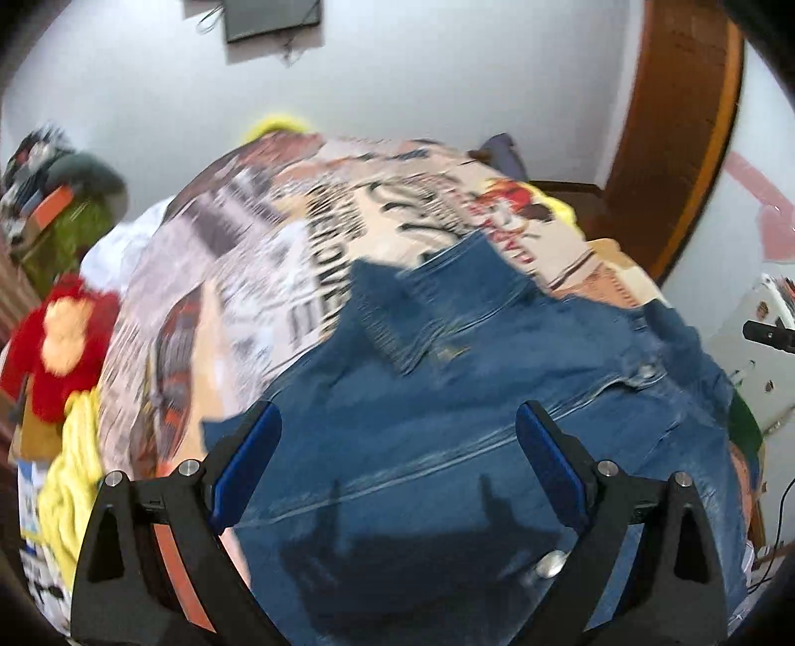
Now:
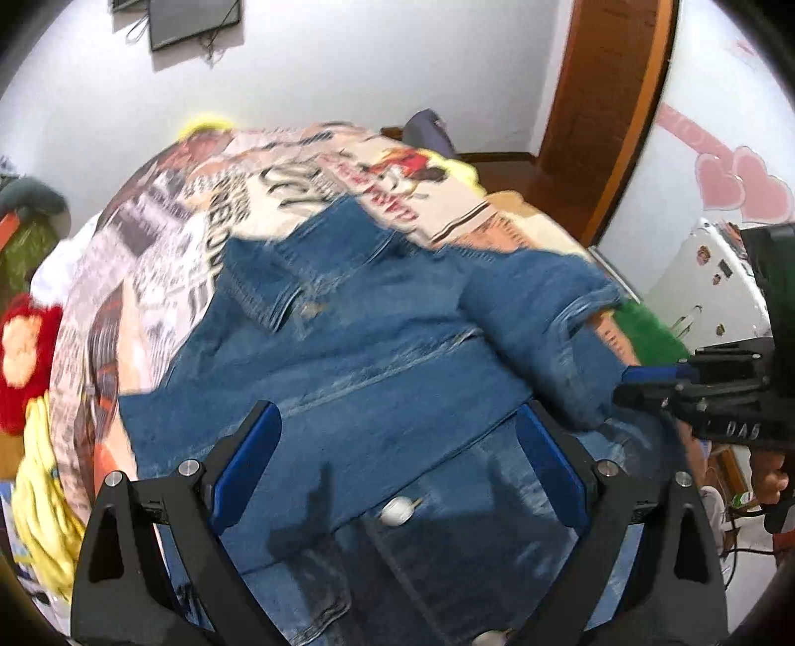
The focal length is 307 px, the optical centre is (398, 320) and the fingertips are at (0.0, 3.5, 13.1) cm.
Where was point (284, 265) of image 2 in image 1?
[420, 301]
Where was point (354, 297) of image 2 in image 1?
[489, 344]
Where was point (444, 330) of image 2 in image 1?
[578, 386]
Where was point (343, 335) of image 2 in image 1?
[482, 384]
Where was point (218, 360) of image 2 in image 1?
[335, 395]
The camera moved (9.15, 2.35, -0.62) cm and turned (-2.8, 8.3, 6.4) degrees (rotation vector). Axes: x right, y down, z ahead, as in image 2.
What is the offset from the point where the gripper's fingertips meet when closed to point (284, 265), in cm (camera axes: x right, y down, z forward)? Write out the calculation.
In image 1: (420, 301)
Lens distortion: too large to triangulate
Depth by eye ≈ 30.0 cm
Right of the camera ≈ -11.9 cm
Down from the camera ≈ -5.7 cm
Offset = (right, down, depth) − fingertips = (-11.9, -5.7, 30.0) − (0.0, 3.5, 13.1) = (-11.9, -9.2, 16.9) cm
Is that point where the fingertips would close? no
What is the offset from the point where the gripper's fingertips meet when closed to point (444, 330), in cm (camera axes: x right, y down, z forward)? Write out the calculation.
In image 1: (578, 386)
Lens distortion: too large to triangulate
Depth by eye ≈ 27.5 cm
Right of the camera = (x − centre x) × depth / focal length = (444 − 398) × 27.5 / 307 = 4.1 cm
Down from the camera = (y − centre y) × depth / focal length = (330 − 320) × 27.5 / 307 = 0.9 cm
Offset = (right, down, depth) − fingertips = (4.1, 0.9, 27.5) − (0.0, 3.5, 13.1) = (4.1, -2.6, 14.4) cm
Is that point where the fingertips would close? no
